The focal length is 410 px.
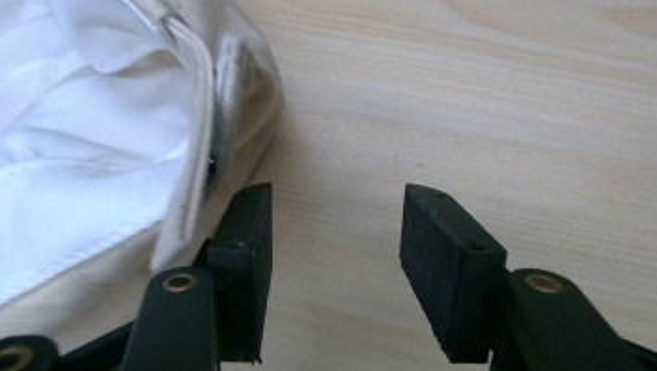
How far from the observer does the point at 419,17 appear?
18.7cm

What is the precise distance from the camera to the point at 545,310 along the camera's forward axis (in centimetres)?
6.4

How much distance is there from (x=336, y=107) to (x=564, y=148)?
0.093m

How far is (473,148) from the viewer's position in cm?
16.9

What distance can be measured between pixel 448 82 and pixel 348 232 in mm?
77

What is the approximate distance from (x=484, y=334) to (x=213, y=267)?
0.051 metres

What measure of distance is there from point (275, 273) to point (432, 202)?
0.292 feet

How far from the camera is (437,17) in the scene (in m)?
0.186

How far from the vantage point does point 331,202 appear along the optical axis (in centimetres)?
16.8

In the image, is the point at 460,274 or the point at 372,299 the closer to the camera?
the point at 460,274

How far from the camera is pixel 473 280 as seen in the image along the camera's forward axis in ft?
0.239

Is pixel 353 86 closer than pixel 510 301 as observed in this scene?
No

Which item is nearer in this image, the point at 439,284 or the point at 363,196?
the point at 439,284

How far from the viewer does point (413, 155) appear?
0.170 meters

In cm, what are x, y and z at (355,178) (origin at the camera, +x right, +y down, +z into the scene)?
(1.1, -0.3, 17.0)

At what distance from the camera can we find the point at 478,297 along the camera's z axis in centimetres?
7.4

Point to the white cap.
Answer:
[49, 142]

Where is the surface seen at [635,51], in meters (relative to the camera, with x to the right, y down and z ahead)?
(0.125, -0.055, 0.173)
